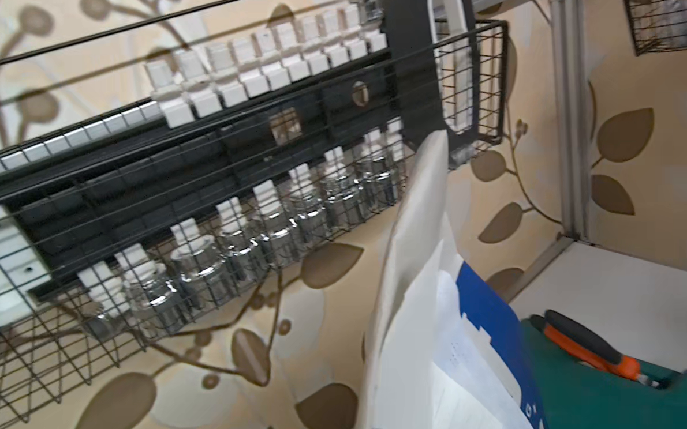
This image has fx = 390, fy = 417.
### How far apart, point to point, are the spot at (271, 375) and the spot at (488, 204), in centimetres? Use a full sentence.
Measured in 3D, the distance from the spot at (271, 375) to the spot at (488, 204) is 38.3 cm.

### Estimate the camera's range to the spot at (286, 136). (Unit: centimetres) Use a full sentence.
The spot at (286, 136) appears at a camera distance of 22.7 cm.

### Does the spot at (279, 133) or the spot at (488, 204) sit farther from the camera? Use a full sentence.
Of the spot at (279, 133) and the spot at (488, 204), the one farther from the camera is the spot at (488, 204).

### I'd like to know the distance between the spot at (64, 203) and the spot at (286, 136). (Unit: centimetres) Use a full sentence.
Taking depth into account, the spot at (64, 203) and the spot at (286, 136) are 11.0 cm apart.

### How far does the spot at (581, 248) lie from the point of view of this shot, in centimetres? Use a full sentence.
The distance from the camera to the spot at (581, 248) is 64.3 cm.

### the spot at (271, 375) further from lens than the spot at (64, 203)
yep

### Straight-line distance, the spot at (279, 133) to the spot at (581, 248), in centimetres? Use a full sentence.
The actual distance between the spot at (279, 133) and the spot at (581, 248) is close to 61.7 cm.

